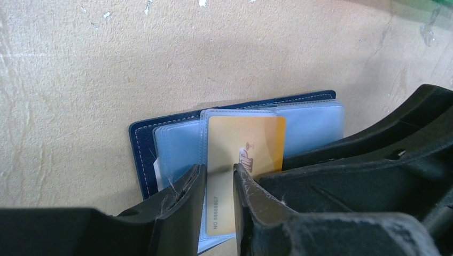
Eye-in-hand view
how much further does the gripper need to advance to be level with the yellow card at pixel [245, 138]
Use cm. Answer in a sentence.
In the pointing direction, the distance still to close between the jaws and the yellow card at pixel [245, 138] is 1.8 centimetres.
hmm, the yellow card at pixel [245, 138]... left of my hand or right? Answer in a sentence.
In the photo, the yellow card at pixel [245, 138] is found to the right of the gripper.
